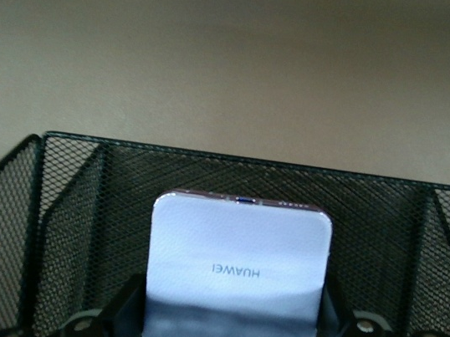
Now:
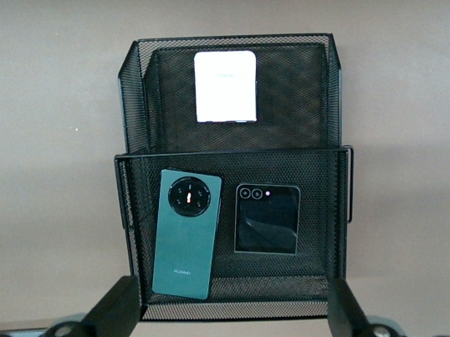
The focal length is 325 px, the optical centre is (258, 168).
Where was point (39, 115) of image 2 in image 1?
out of view
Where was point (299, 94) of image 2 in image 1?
[368, 273]
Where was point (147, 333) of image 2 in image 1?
out of view
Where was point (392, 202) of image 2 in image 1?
out of view
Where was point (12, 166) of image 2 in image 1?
out of view
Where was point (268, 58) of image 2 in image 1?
[320, 196]
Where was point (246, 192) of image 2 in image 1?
out of view
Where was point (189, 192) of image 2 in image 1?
out of view
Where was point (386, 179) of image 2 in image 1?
out of view
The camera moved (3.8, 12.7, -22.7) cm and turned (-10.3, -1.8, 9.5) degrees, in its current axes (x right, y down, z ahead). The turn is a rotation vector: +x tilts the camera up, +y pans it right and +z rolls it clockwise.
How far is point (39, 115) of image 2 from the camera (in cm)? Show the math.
Match in image 1: out of view, so can't triangulate
Estimated depth ≈ 48.5 cm
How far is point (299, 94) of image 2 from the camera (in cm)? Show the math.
Match in image 1: (368, 273)
Lens distortion: small
Corrected for the turn = (368, 273) rotated by (10.3, 1.8, -9.5) degrees = (386, 193)
Shift in y = 193 − 94 = 99 px
Pixels from centre = 193 − 168 = 25 px
Depth = (focal length × move down − pixels from centre × move ahead) ÷ shift = (325 × 12.7 − 25 × (-22.7)) ÷ 99 = (4127.5 − (-567.5)) ÷ 99 = 4695 ÷ 99 = 47.4 cm
